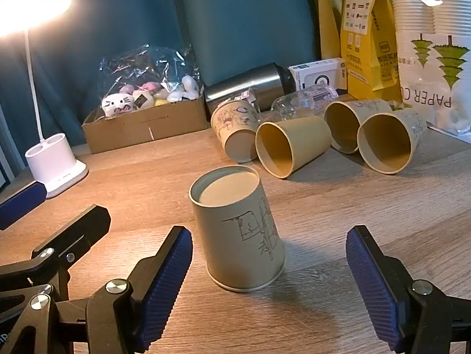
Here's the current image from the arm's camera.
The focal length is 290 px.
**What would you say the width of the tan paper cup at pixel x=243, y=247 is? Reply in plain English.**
Roughly 5.8 centimetres.

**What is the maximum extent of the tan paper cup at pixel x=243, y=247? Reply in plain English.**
It's about 10.5 centimetres long.

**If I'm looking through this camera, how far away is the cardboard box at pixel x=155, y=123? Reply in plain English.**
Estimated at 52.6 centimetres.

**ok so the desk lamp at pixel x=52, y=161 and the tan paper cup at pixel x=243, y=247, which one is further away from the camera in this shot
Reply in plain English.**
The more distant is the desk lamp.

